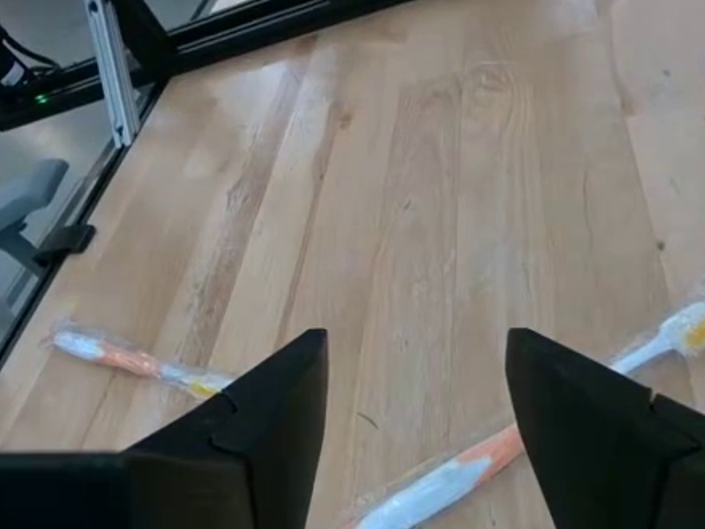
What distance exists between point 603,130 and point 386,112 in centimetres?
15.0

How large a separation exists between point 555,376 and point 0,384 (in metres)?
0.39

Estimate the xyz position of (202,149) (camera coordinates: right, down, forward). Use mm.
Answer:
(-128, -99, 444)

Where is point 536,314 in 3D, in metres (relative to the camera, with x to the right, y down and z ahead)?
(0.083, 0.022, 0.231)

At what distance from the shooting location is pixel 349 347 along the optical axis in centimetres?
26.2

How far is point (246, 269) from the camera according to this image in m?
0.33

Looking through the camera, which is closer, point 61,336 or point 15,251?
point 61,336

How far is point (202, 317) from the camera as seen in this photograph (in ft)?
1.04

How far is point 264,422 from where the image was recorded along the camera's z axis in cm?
6.6

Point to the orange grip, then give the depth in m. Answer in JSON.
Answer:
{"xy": [499, 448], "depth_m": 0.202}

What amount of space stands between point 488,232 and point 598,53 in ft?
0.50

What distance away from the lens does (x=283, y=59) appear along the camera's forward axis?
485 mm

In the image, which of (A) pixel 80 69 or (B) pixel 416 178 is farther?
(A) pixel 80 69

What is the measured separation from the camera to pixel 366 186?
0.33 m

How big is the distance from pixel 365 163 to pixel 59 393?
24.4 cm

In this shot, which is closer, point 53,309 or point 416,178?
point 416,178

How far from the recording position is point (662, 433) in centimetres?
6.1

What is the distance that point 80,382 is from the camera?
0.33m
